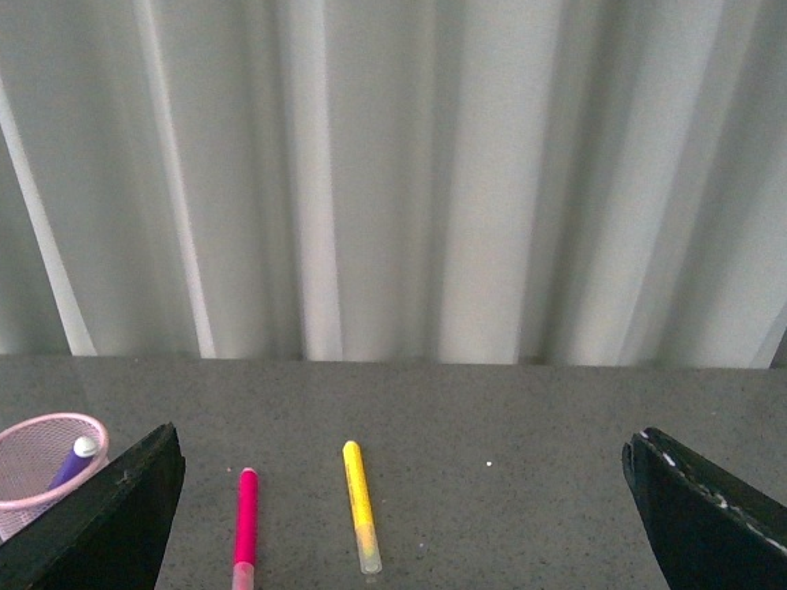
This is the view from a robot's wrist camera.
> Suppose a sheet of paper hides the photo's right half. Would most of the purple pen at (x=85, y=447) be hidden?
No
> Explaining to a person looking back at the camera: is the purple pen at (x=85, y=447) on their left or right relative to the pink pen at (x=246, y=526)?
Right
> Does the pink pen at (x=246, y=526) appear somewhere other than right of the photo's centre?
Yes
